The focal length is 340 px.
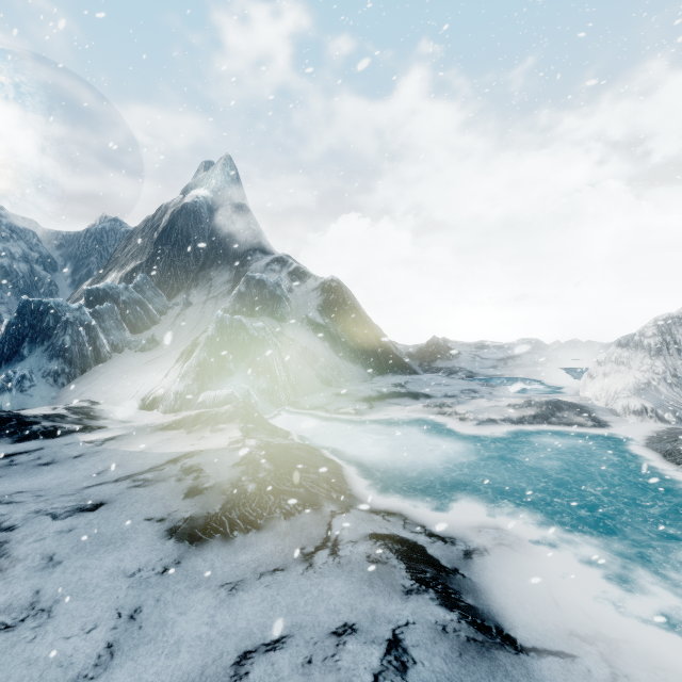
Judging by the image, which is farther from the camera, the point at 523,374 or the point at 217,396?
the point at 523,374

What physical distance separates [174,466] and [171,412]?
32.6 feet

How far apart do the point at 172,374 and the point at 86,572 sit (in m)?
18.2

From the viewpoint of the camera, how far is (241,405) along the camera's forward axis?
1470cm

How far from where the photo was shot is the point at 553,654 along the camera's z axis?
13.3 ft

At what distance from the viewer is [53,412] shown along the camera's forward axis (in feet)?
53.0

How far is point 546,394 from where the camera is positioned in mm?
20438

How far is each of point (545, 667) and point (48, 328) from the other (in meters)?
31.6

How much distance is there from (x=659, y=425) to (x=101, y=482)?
1960 centimetres

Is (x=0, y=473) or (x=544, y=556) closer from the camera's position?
(x=544, y=556)

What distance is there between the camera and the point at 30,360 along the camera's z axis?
22672 mm

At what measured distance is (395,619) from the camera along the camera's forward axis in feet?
14.2

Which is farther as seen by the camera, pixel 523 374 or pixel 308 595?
pixel 523 374

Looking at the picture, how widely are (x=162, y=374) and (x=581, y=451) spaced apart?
22835 millimetres

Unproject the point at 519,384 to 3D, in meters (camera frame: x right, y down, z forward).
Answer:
(14.81, 3.58, 28.30)

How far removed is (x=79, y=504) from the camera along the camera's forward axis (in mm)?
7441

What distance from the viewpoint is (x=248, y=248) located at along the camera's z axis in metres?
43.7

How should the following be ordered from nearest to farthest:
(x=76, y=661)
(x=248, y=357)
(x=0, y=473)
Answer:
(x=76, y=661)
(x=0, y=473)
(x=248, y=357)

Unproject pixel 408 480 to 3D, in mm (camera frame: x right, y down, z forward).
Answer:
(1967, 4043, 9914)

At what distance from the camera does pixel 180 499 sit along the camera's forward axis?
752 cm

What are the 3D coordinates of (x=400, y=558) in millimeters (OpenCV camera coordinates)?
(953, 3510, 5492)

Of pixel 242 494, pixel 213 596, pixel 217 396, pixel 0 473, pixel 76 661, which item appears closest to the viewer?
pixel 76 661

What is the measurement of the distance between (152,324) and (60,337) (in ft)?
31.1
